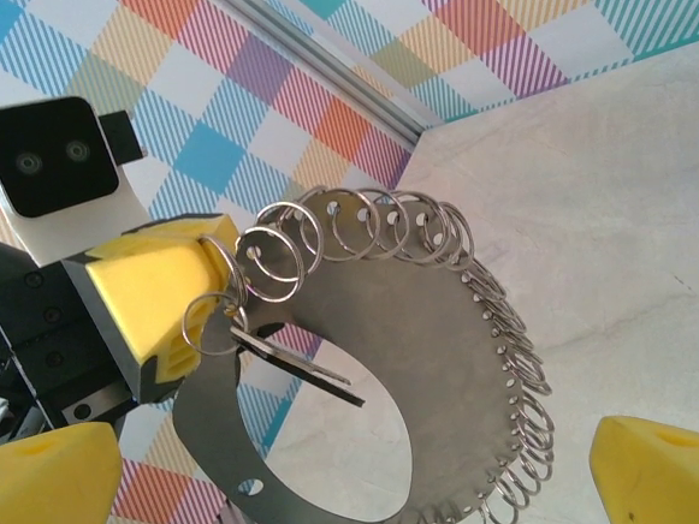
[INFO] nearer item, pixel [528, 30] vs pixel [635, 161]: pixel [635, 161]
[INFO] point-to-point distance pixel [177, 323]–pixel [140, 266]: 0.8 in
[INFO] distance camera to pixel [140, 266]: 5.4 in
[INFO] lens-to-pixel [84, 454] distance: 3.2 in
